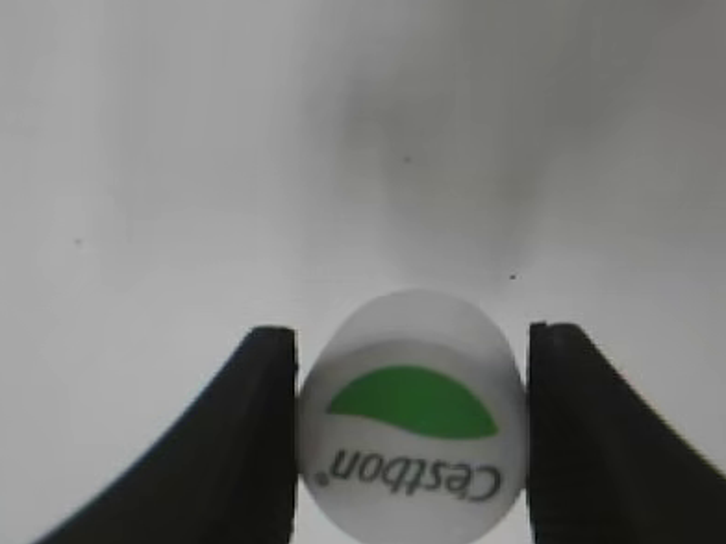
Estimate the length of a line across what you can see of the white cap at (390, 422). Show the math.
Real size ≈ 2.7 cm
Endpoints: (299, 422), (525, 422)
Size in the image = 525 - 299 = 226 px
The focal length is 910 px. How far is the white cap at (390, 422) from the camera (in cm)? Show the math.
Depth = focal length × real size / size in the image = 910 × 2.7 / 226 = 10.9 cm
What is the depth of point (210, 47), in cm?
15.3
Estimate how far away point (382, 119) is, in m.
0.153
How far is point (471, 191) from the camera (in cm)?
15.5
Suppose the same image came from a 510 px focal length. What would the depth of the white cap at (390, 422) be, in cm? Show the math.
Depth = focal length × real size / size in the image = 510 × 2.7 / 226 = 6.1 cm
